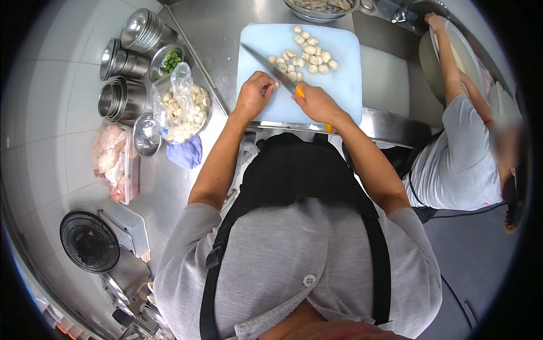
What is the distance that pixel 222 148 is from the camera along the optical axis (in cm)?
40.6

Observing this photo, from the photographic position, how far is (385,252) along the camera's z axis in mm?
147

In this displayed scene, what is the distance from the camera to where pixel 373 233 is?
0.549ft

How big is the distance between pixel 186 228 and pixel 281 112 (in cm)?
39.6

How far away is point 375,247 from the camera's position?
15.2cm

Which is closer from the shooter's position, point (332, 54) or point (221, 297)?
point (221, 297)

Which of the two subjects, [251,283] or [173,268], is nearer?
[251,283]

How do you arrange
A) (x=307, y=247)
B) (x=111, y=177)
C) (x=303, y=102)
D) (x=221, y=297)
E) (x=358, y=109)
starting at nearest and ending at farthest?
(x=221, y=297), (x=307, y=247), (x=303, y=102), (x=358, y=109), (x=111, y=177)

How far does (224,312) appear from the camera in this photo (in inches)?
4.30

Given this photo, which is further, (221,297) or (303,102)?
(303,102)

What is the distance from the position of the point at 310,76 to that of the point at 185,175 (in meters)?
0.566

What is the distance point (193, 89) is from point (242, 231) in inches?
18.77

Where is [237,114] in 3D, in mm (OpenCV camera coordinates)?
(-65, -132, 420)

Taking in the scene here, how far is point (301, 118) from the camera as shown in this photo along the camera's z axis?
491 millimetres

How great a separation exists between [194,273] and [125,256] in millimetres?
968

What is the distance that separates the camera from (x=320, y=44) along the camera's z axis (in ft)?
1.349

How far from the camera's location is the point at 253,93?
39.8cm

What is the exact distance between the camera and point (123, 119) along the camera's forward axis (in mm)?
571

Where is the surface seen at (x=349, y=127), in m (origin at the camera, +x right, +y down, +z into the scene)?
(0.182, -0.085, 0.325)

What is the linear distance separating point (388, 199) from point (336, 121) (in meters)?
0.200

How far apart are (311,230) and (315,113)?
0.263 metres

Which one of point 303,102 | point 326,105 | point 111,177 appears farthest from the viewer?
point 111,177

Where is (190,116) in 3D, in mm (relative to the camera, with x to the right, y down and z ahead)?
(-224, -160, 489)
